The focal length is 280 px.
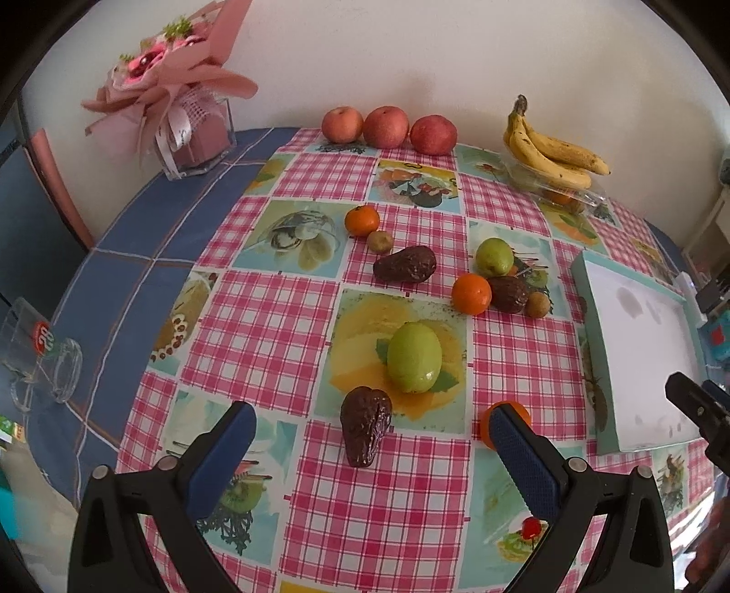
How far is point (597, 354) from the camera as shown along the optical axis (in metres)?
0.208

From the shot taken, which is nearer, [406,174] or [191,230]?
[191,230]

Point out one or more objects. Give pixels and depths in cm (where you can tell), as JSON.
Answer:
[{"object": "dark avocado", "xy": [365, 428], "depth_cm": 16.8}, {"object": "clear box", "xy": [211, 140]}, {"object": "green fruit", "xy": [414, 350], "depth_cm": 19.0}, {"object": "glass mug", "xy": [41, 351]}, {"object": "orange", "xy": [485, 424]}]

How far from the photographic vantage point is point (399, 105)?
40.0cm

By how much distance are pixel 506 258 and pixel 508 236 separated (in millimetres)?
77

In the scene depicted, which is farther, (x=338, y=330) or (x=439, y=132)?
(x=439, y=132)

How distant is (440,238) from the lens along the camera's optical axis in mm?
294

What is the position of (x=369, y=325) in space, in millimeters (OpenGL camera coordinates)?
(0, -4, -235)

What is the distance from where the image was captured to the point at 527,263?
0.284 m

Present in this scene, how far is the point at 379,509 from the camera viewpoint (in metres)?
0.161

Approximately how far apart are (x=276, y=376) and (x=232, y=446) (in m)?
0.130

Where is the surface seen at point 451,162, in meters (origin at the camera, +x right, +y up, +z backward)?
(0.135, 0.262, -0.395)

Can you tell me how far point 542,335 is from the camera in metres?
0.236

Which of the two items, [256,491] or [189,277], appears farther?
[189,277]

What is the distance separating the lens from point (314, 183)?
1.100 ft

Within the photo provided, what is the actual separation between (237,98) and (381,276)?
0.536 meters

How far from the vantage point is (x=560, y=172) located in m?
0.299

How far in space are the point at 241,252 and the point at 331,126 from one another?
0.912 feet
